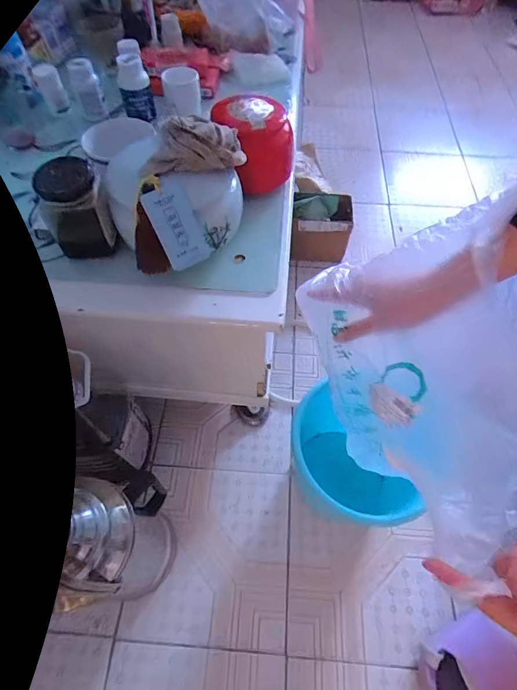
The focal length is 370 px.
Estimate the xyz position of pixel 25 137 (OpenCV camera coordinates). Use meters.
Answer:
(-0.389, -0.345, 0.623)

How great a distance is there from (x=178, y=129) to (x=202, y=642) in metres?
0.780

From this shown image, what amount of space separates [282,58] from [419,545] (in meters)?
1.020

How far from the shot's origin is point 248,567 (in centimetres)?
69.5

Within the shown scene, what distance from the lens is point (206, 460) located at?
79.2 centimetres

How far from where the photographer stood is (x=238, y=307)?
0.500m

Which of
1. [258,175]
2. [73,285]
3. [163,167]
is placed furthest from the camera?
[258,175]

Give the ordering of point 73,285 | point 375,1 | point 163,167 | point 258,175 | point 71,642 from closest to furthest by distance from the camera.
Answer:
point 163,167, point 73,285, point 258,175, point 71,642, point 375,1

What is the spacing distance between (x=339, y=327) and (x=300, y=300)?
10.9 centimetres

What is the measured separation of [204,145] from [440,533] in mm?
493

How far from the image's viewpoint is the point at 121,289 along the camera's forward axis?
51.0cm

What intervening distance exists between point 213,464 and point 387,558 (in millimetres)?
381

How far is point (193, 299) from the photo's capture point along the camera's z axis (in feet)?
1.646

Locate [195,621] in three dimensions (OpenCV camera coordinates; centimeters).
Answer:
(-11.0, 48.1, 65.0)

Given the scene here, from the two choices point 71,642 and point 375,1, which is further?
point 375,1

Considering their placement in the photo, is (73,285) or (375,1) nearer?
(73,285)

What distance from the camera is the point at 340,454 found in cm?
61.9

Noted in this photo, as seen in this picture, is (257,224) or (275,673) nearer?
(257,224)

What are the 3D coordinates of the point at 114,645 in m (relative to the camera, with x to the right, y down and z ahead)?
(-0.242, 0.504, 0.628)

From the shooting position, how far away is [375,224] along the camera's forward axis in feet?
3.827

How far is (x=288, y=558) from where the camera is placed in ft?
2.318

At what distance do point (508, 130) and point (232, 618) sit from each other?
180.9 cm

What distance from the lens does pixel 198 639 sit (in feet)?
2.095
